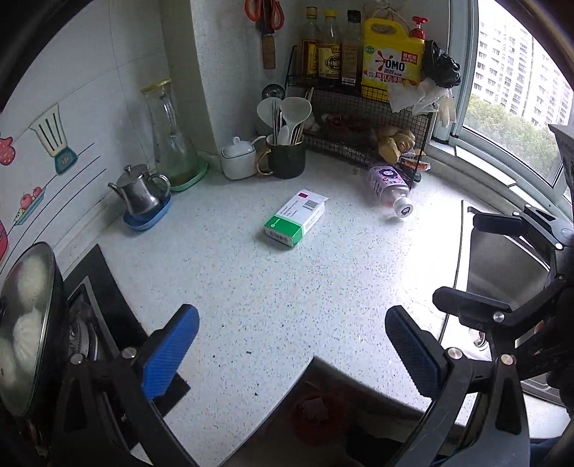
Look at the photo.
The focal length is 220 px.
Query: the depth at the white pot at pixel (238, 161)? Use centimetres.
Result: 44.7
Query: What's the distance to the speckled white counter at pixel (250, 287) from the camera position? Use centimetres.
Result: 31.5
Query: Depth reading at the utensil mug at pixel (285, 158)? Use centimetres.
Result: 44.2
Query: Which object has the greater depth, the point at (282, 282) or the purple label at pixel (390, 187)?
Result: purple label at pixel (390, 187)
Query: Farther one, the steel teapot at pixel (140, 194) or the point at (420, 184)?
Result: point at (420, 184)
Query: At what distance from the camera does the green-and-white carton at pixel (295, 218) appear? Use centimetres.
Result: 36.4
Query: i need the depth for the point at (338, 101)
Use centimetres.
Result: 52.4
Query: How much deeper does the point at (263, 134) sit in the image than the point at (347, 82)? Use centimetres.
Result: 13.7
